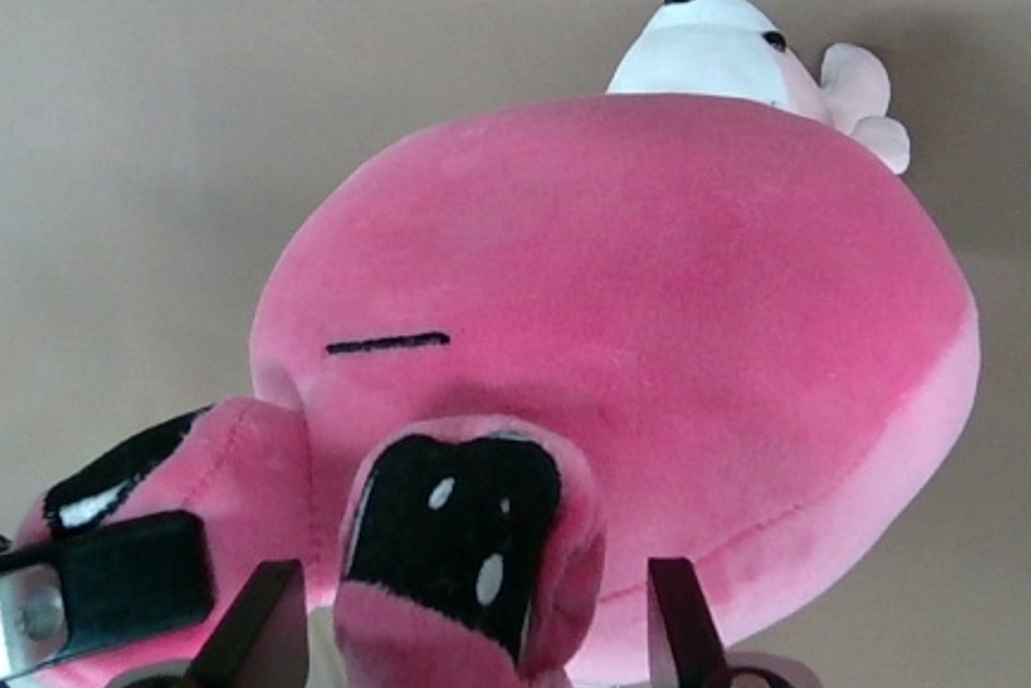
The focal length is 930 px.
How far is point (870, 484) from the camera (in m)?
0.17
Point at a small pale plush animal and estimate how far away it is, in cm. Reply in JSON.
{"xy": [705, 44], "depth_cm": 36.5}
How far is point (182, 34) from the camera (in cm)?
76.3
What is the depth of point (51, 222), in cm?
97.4
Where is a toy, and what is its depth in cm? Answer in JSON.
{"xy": [584, 336], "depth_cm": 17.6}
